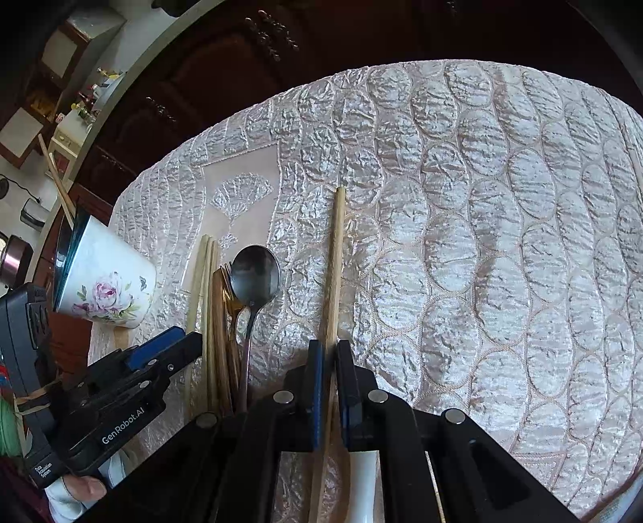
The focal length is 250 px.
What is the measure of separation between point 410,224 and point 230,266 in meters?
0.134

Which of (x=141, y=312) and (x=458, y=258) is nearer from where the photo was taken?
(x=458, y=258)

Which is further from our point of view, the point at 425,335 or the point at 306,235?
the point at 306,235

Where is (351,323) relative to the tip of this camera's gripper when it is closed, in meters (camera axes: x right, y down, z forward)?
(0.013, -0.017, 0.002)

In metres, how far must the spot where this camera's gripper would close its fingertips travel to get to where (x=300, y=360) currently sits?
0.016

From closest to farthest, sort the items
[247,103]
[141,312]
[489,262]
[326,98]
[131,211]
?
[489,262] < [326,98] < [141,312] < [131,211] < [247,103]

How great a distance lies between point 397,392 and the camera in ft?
0.355

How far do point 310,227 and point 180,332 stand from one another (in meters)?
0.139

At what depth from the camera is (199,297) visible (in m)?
0.189

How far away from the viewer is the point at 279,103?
161 millimetres

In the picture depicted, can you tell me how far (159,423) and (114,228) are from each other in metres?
0.369

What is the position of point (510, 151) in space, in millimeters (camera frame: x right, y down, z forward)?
(112, -81, 101)

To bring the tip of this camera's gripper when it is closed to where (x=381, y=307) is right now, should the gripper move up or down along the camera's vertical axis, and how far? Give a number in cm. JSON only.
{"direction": "up", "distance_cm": 2.5}

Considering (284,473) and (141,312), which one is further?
(141,312)

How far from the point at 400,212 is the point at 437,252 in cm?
3.3

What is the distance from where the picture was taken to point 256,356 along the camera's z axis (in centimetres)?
14.8

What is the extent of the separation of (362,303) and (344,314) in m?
0.012

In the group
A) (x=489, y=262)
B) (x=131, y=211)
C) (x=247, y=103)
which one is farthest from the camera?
(x=247, y=103)

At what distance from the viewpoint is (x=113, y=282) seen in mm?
188

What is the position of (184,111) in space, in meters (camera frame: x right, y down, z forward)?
(-0.433, -0.539, 0.532)

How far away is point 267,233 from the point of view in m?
0.177

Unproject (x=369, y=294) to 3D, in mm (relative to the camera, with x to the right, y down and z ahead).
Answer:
(24, 5, 132)

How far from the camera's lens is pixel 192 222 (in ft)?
0.749

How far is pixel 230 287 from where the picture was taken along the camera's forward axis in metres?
0.177

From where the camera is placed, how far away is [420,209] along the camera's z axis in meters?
0.132

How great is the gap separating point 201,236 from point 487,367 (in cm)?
24.6

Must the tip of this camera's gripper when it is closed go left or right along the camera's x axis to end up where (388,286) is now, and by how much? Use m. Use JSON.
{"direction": "right", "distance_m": 0.033}
